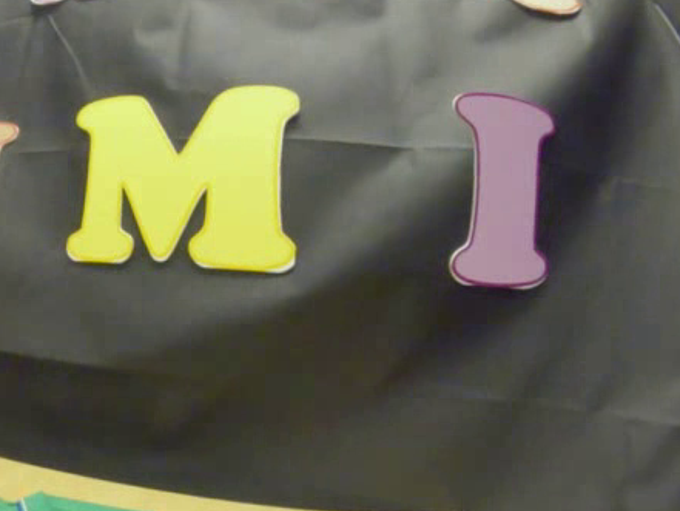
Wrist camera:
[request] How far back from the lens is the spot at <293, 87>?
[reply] It's about 71.8 cm away.
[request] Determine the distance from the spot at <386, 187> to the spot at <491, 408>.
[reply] Close to 37.0 cm.
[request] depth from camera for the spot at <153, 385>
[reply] It's roughly 63.4 cm from the lens.
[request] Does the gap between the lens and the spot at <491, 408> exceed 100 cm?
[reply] No
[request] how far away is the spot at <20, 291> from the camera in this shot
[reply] The spot at <20, 291> sits about 63.5 cm away.
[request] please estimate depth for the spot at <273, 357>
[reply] Close to 65.5 cm.
